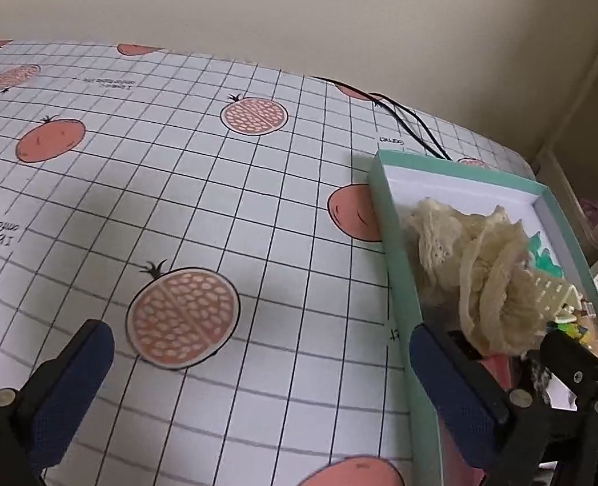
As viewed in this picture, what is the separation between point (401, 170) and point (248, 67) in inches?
8.78

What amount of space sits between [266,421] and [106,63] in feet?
1.354

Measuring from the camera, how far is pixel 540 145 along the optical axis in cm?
48.0

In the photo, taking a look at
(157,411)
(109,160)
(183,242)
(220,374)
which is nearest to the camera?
(157,411)

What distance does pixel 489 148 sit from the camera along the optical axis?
15.87 inches

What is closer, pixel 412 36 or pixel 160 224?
pixel 160 224

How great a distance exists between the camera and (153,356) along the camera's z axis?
17.6cm

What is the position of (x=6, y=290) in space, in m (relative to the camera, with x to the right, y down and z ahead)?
(-0.186, 0.034, 0.167)

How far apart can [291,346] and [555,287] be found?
0.679 ft

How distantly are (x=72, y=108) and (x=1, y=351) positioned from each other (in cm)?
24.8

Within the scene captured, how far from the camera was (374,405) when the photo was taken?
0.189m

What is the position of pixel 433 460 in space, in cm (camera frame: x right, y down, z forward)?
(7.6, 11.8, 15.5)

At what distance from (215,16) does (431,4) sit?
295mm

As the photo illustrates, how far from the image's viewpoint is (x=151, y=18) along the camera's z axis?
1.319 ft

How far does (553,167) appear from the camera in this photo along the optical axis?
1.426 ft

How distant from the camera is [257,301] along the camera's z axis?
21.2 cm

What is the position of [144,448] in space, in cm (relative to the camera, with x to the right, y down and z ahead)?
(-7.5, 10.7, 14.5)

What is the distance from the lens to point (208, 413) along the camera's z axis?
16.6 cm

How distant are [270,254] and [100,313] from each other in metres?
0.116

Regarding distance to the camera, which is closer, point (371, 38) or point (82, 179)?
point (82, 179)

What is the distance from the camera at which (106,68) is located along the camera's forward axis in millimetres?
331

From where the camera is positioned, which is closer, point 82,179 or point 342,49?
point 82,179

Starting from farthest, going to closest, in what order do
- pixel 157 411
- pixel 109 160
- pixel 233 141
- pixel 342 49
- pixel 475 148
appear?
pixel 342 49
pixel 475 148
pixel 233 141
pixel 109 160
pixel 157 411
